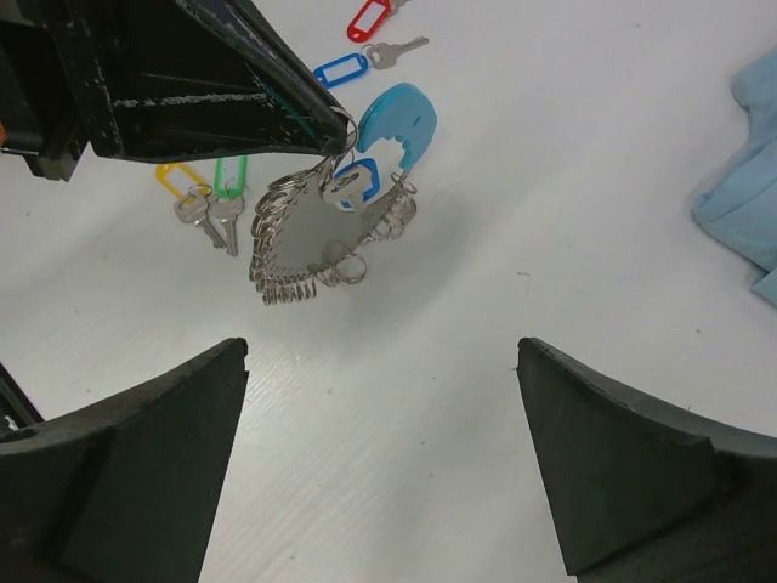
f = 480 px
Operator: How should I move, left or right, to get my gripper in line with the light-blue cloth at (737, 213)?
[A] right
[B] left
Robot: [A] right
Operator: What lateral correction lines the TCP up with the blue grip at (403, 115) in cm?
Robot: 0.9cm right
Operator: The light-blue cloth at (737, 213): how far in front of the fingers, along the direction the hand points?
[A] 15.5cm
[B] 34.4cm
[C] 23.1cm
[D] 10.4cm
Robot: [A] 15.5cm
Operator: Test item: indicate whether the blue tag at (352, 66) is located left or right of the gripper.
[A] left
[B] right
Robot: [A] left
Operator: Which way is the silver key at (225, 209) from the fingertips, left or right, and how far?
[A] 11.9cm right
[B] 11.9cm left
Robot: [B] 11.9cm left
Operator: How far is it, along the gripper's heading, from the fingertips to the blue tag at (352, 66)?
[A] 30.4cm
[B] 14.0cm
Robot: [A] 30.4cm
